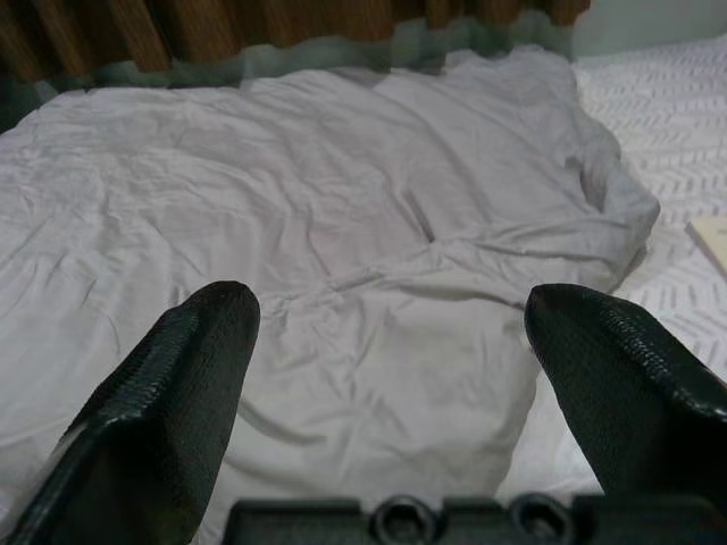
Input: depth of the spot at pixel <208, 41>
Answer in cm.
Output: 99.6
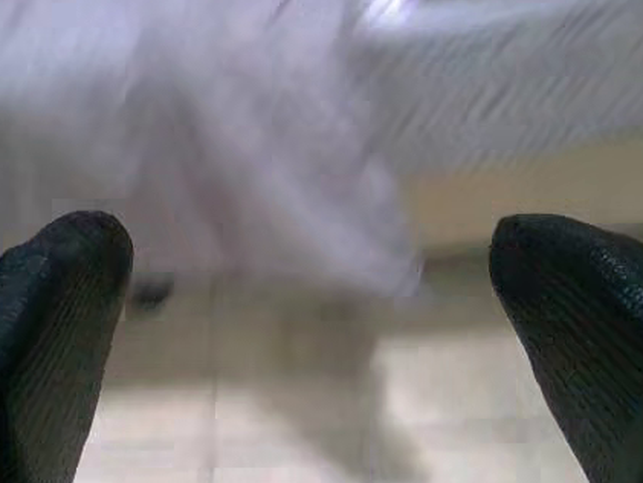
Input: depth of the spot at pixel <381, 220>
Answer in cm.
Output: 53.2
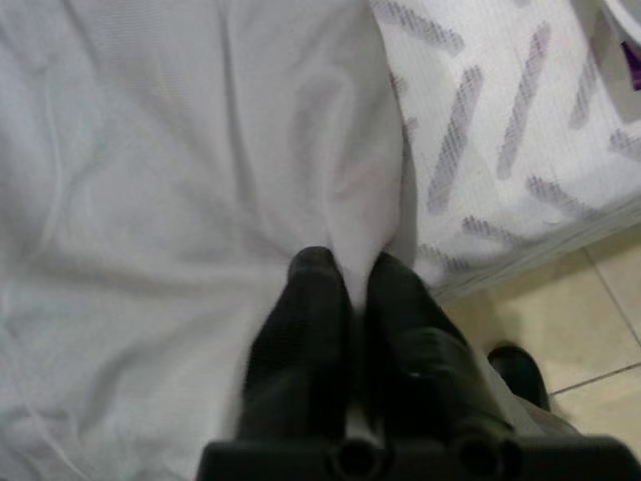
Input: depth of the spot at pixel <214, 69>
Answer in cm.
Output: 10.6
